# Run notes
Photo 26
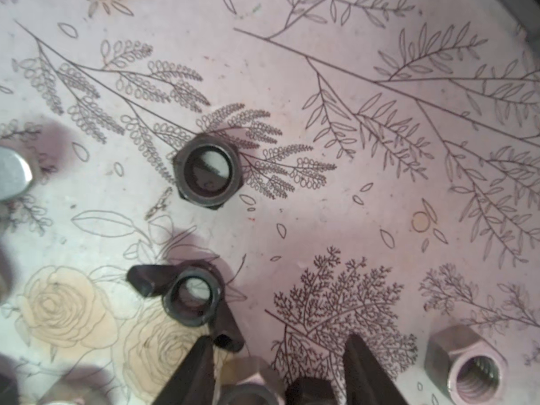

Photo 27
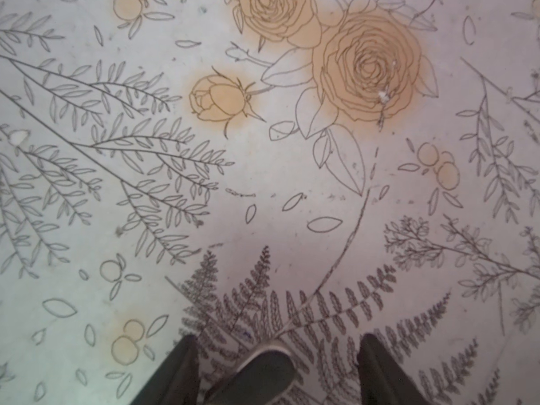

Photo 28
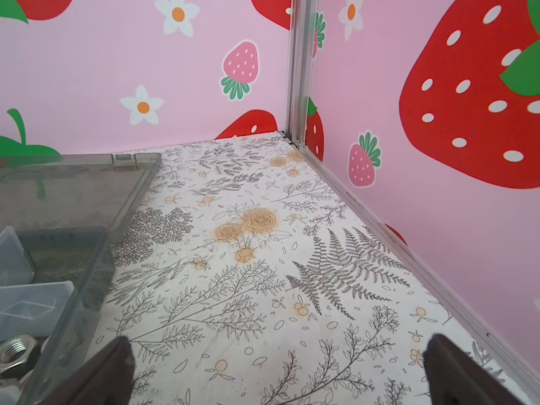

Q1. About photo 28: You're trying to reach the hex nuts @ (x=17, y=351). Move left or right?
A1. left

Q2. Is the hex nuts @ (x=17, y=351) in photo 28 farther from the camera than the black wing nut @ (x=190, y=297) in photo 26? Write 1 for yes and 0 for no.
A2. 1

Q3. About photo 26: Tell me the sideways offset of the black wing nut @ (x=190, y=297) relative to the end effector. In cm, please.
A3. 3.1 left

